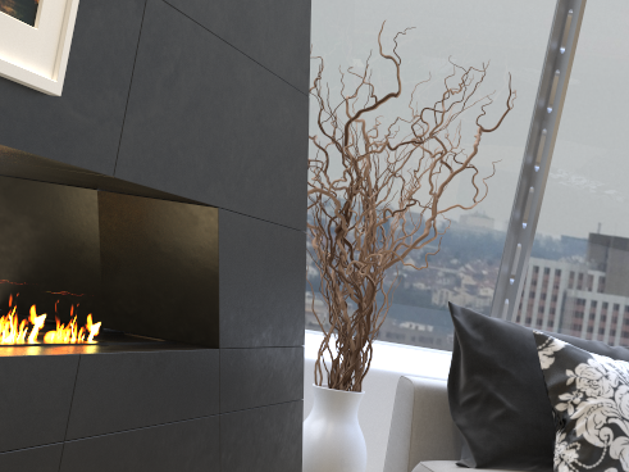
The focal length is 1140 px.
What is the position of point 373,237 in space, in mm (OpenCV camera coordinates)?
(250, 8, 4809)

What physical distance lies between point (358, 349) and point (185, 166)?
6.35 ft

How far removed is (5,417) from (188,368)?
2.83ft

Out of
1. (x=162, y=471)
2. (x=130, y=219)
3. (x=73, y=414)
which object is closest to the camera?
(x=73, y=414)

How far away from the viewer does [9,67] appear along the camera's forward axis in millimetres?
2156

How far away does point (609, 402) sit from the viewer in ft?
12.6

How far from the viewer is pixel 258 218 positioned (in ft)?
11.6

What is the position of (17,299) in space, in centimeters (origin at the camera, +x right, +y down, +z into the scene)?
(-66, 14, 264)

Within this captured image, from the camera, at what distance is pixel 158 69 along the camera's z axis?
109 inches

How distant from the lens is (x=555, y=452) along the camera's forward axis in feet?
12.5

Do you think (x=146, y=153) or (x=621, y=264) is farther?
(x=621, y=264)

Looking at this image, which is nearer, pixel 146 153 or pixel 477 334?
pixel 146 153

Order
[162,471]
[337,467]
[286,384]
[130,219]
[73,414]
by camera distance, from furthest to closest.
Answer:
[337,467]
[286,384]
[130,219]
[162,471]
[73,414]

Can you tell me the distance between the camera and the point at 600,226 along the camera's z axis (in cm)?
574

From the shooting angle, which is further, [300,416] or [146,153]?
[300,416]

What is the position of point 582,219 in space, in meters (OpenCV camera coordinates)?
(1.37, -0.08, 5.73)

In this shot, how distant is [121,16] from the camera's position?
2555 millimetres

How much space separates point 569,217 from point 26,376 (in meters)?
3.83

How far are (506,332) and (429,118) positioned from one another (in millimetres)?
1726

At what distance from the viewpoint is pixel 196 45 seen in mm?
2933

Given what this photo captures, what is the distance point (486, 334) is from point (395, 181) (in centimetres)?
166

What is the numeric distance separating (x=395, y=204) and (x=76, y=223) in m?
2.70

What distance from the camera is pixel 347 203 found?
4523 mm
